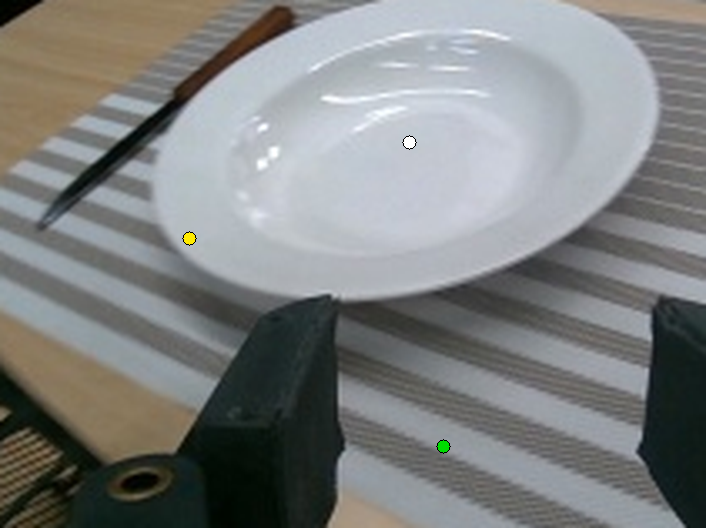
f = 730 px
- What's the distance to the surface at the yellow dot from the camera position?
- 11.2 inches
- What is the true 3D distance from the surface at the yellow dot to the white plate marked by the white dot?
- 4.6 inches
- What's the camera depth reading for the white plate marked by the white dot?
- 13.5 inches
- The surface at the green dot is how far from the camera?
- 9.1 inches
